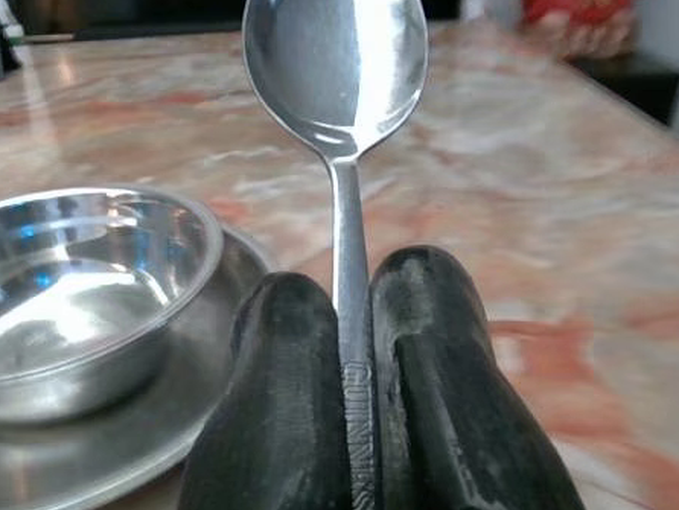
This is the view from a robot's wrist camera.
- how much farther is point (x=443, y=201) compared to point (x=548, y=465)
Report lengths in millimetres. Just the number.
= 324
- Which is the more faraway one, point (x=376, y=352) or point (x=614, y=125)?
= point (x=614, y=125)
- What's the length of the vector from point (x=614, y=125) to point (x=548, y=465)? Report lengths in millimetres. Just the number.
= 496
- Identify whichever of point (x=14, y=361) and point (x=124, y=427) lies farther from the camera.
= point (x=14, y=361)
